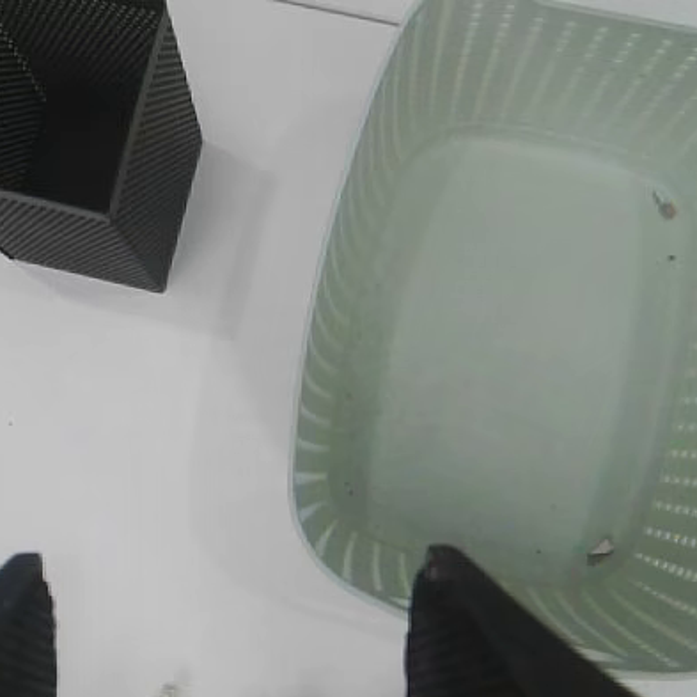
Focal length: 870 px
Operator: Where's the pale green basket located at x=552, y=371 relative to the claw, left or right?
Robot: right
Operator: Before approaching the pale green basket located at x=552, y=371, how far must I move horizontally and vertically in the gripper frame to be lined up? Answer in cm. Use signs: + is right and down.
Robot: 13.5, 6.5
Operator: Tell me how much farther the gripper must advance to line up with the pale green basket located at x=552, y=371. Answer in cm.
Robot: 21.9
